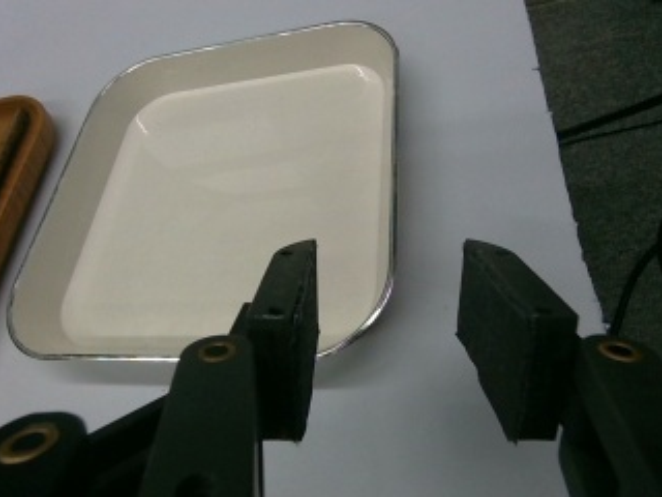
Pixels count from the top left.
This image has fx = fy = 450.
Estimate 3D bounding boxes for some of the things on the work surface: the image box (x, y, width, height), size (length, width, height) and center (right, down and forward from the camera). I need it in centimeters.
white metal tray: [8, 23, 389, 335]; [14.8, 14.4, 1.5]; [-4.8, -2.8, 18.9] cm

